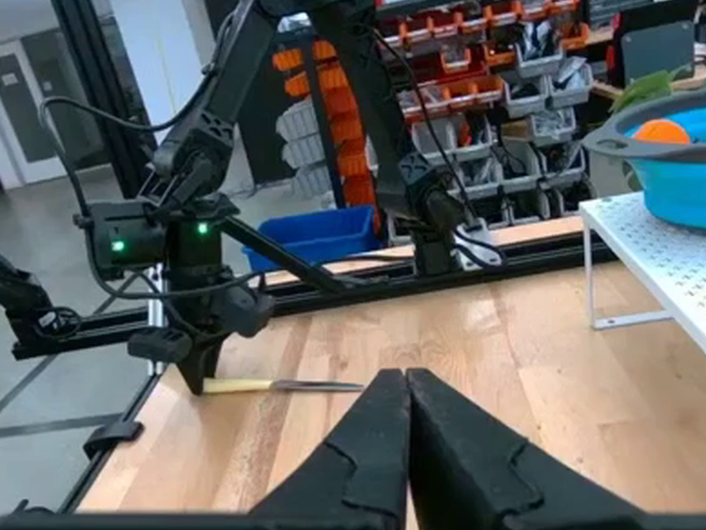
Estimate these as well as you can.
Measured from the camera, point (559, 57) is 7 ft away.
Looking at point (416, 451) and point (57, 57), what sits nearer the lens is point (416, 451).
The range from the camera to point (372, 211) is 8 ft.
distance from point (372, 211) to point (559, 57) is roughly 3 ft
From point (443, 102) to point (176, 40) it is 11 ft.
